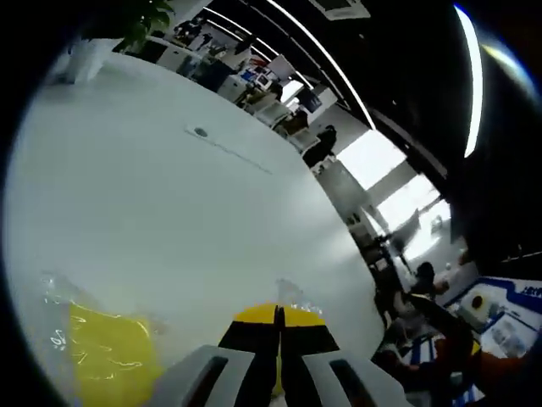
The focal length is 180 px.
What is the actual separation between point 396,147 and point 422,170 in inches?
41.01

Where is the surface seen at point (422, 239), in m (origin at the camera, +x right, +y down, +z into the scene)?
(3.353, 0.405, 3.267)

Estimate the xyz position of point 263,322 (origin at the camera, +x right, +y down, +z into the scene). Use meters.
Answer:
(-0.009, 0.054, 0.086)

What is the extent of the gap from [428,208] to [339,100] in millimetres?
6306

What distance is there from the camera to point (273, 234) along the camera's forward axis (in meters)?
0.34

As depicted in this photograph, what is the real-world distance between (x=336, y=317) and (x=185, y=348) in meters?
0.29

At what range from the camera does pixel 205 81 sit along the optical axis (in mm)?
1733

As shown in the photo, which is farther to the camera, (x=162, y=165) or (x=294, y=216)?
(x=294, y=216)

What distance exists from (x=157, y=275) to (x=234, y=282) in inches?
3.81

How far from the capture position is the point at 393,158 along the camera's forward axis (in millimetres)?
4182

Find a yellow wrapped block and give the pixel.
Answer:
(106, 356)

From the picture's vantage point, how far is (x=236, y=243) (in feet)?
0.85

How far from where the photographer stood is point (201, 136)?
14.34 inches

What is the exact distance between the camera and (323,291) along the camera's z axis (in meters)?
0.34

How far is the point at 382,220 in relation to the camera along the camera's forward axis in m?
4.09

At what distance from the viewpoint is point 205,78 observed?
169.1 cm

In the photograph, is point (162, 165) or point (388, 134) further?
point (388, 134)
